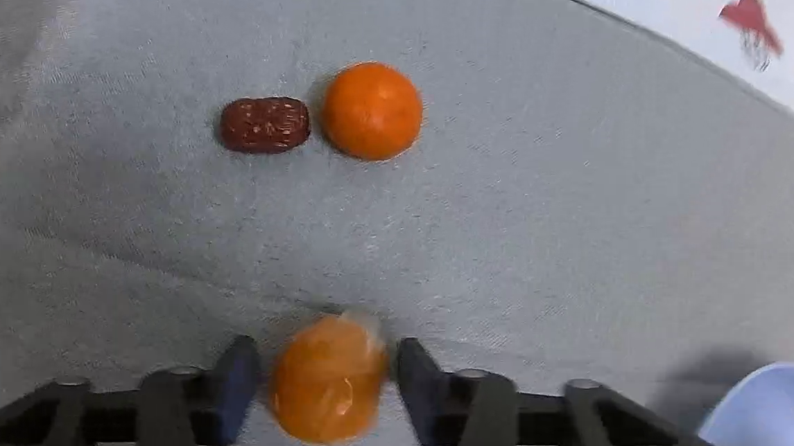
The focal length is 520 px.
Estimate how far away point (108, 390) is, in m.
0.158
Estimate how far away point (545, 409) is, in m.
0.087
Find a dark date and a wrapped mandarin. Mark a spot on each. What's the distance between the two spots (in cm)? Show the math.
Dark date: at (266, 125), depth ≈ 18.5 cm
Wrapped mandarin: at (329, 386), depth ≈ 13.4 cm
Offset in the image plane ≈ 8.3 cm
Depth offset = 18.5 − 13.4 = 5.1 cm
Distance = √(offset in the image plane² + depth offset²) = √(8.3² + 5.1²) = 9.7 cm
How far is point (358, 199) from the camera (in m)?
0.199
